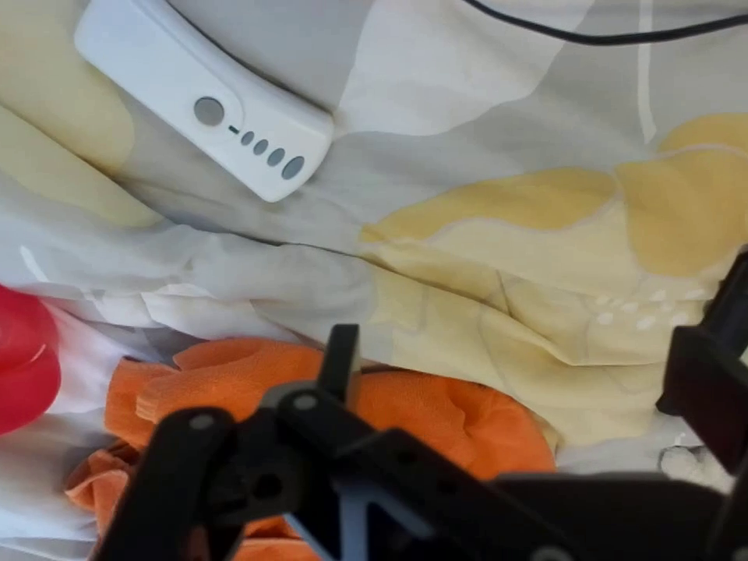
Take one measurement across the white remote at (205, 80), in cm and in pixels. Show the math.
True size ≈ 4.7 cm
Endpoints: (174, 127), (225, 53)
Size in the image = √((225 − 174)² + (127 − 53)²) = 90 px
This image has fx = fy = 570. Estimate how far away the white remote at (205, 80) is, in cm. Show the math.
Depth = focal length × true size / size in the image = 570 × 4.7 / 90 = 29.8 cm
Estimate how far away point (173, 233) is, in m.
0.33
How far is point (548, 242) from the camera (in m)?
0.35
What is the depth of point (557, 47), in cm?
28.8
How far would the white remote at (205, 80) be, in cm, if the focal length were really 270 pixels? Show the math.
Depth = focal length × true size / size in the image = 270 × 4.7 / 90 = 14.1 cm
